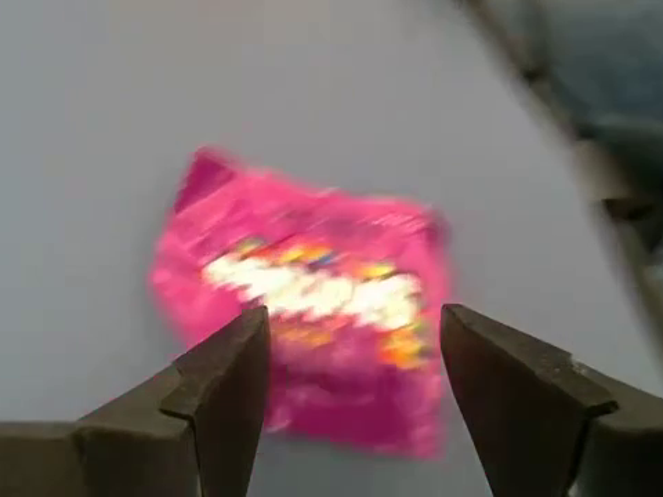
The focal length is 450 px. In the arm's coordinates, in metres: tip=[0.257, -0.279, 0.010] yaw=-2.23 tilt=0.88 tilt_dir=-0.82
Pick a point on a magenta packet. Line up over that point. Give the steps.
Magenta packet: at (307, 316)
Going straight down, the gripper lands at: (344, 341)
Gap right in the picture ≈ -0.011 m
Gap up in the picture ≈ 0.006 m
Picture right, in the arm's axes = (cos(yaw), sin(yaw)) = (cos(-2.23), sin(-2.23)) = (-0.612, -0.790)
Picture up, in the arm's axes = (-sin(yaw), cos(yaw)) = (0.790, -0.612)
Move = gap right × picture right + gap up × picture up = -0.011 × (-0.612, -0.790) + 0.006 × (0.790, -0.612) = (0.011, 0.005) m
Target = tip + move = (0.257, -0.279) + (0.011, 0.005) = (0.268, -0.274) m
Distance to move = √(0.011² + 0.005²) = 0.012 m
Lined up before moving (within 0.02 m)? 0.012 < 0.02, so yes
